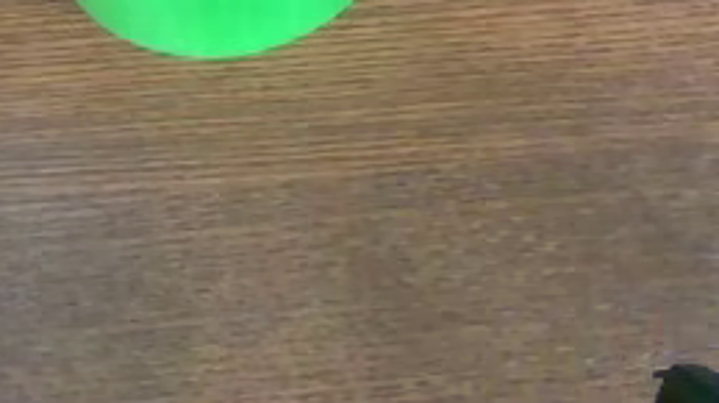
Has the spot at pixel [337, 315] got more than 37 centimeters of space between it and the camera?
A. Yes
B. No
B
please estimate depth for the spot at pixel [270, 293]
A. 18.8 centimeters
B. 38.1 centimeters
A
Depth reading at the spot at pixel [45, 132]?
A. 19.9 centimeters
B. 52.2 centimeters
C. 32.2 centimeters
A
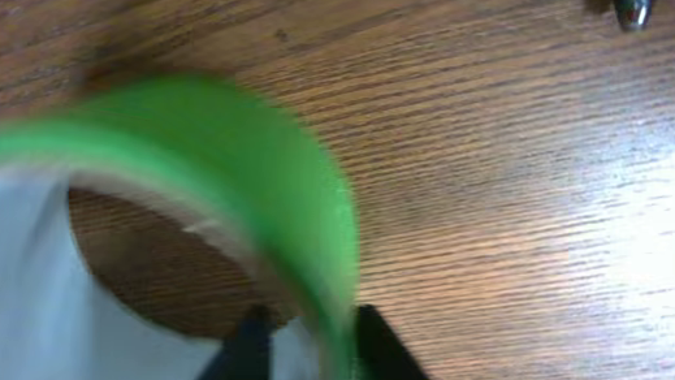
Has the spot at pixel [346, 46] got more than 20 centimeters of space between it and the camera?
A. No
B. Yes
A
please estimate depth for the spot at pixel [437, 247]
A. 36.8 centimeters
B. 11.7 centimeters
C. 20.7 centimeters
B
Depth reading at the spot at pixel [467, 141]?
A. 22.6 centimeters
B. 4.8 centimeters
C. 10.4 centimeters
C
